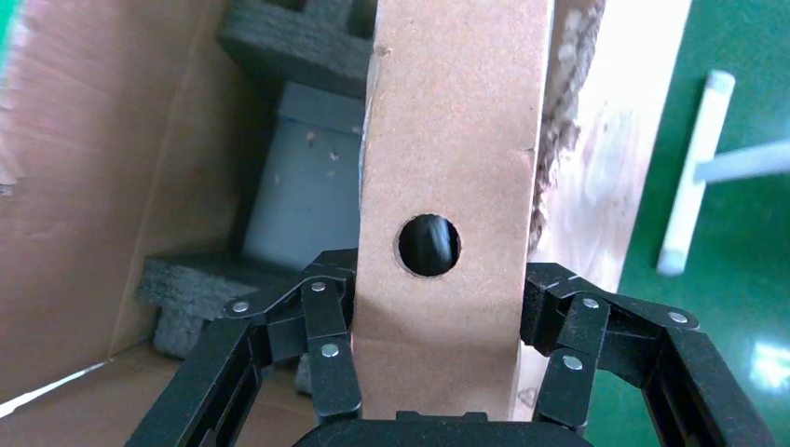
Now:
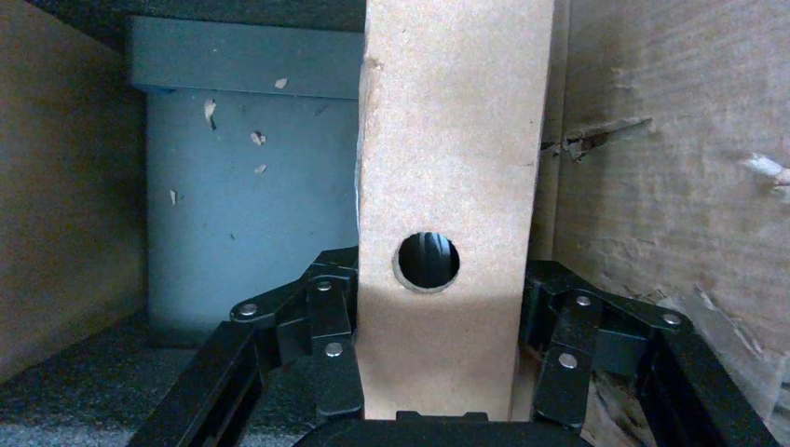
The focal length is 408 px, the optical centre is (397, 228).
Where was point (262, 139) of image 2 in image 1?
[336, 157]
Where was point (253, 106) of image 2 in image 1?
[336, 139]
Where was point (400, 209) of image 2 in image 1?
[402, 191]
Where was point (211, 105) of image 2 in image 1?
[312, 134]
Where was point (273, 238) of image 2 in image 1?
[328, 215]
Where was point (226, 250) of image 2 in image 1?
[299, 216]
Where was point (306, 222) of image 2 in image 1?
[350, 210]
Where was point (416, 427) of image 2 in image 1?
on the gripper
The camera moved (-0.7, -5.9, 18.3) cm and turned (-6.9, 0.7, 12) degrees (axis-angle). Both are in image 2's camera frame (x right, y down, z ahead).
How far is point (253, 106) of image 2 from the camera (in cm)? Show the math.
Same point in image 1: (336, 139)
Lens distortion: small
Without the rotation = (336, 139) rotated by (6.9, -0.7, -12) degrees = (306, 102)
Parallax in x = 306 - 253 = 53 px
Pixels from centre = 306 - 397 = -91 px
Depth = (focal length * move right - pixels from centre * move ahead) / parallax = (408 * (-0.7) - (-91) * 18.3) / 53 = (-285.6 - (-1665.3)) / 53 = 1379.7 / 53 = 26.0 cm
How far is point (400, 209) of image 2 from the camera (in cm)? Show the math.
Same point in image 1: (402, 191)
Lens distortion: small
Without the rotation = (402, 191) rotated by (6.9, -0.7, -12) degrees = (384, 141)
Parallax in y = 141 - 209 = -68 px
Pixels from centre = 141 - 228 = -87 px
Depth = (focal length * move down - pixels from centre * move ahead) / parallax = (408 * (-5.9) - (-87) * 18.3) / (-68) = (-2407.2 - (-1592.1)) / (-68) = -815.1 / (-68) = 12.0 cm
